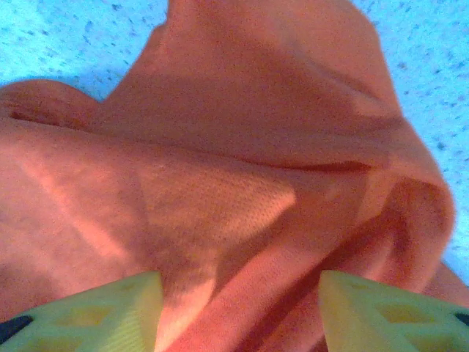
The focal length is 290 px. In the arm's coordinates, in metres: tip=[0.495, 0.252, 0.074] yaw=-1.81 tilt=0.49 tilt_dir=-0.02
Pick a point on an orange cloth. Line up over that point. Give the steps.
Orange cloth: pixel (253, 160)
Going straight down, the gripper lands at: (246, 265)
Offset right in the picture ≈ 0.003 m
Offset up in the picture ≈ 0.043 m
Picture right, in the arm's axes = (cos(yaw), sin(yaw)) = (cos(-1.81), sin(-1.81)) = (-0.237, -0.972)
Picture up, in the arm's axes = (-sin(yaw), cos(yaw)) = (0.972, -0.237)
Move = offset right × picture right + offset up × picture up = 0.003 × (-0.237, -0.972) + 0.043 × (0.972, -0.237) = (0.041, -0.013) m
Target = tip + move = (0.495, 0.252) + (0.041, -0.013) = (0.536, 0.239) m
Distance to move = √(0.041² + (-0.013)²) = 0.043 m
Lined up already (within 0.02 m)? 0.043 ≥ 0.02, so no
